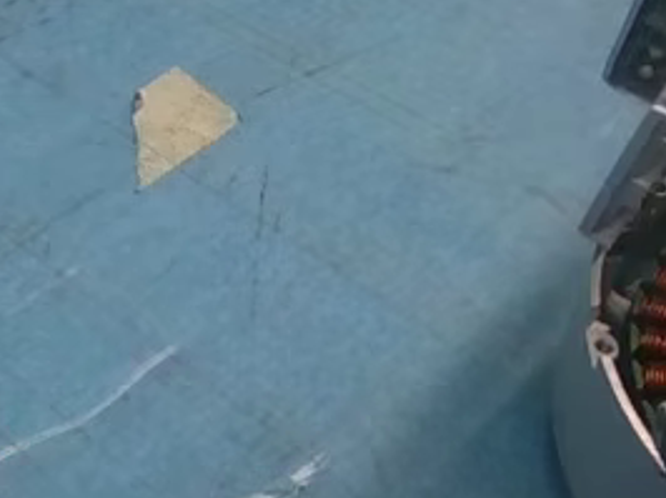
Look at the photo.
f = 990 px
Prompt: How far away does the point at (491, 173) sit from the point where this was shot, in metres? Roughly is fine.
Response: ~0.20 m

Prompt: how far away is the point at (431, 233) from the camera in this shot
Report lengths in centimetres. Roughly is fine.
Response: ~19 cm

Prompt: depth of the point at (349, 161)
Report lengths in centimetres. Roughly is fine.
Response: ~20 cm

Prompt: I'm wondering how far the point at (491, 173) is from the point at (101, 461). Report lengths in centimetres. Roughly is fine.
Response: ~10 cm

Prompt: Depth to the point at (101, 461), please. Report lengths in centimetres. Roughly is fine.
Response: ~15 cm

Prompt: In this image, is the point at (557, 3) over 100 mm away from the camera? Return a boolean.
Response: true

